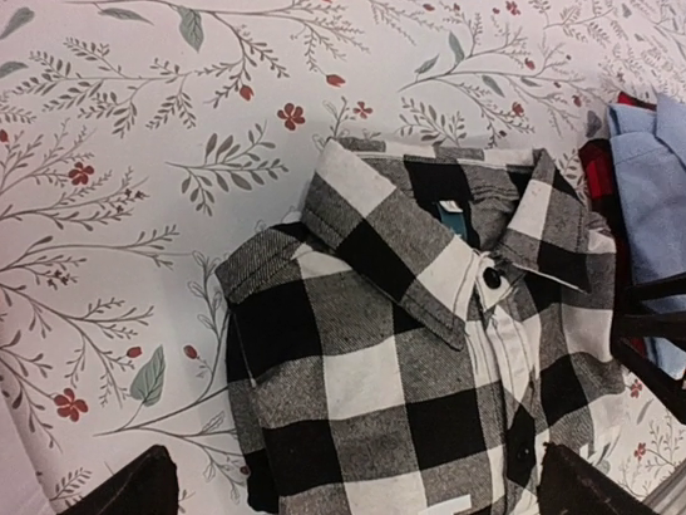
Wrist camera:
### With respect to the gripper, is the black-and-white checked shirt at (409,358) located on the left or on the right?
right

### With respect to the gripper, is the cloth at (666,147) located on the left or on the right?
right

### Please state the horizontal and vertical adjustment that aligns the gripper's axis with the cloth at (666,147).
24.6 cm to the right, then 4.9 cm up

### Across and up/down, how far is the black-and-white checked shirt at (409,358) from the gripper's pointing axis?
2.4 cm to the right, then 4.1 cm down

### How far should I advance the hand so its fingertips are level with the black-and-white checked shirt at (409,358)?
9.6 cm

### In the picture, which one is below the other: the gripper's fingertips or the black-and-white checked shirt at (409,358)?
the gripper's fingertips

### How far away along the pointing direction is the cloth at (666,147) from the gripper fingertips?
22.3 cm

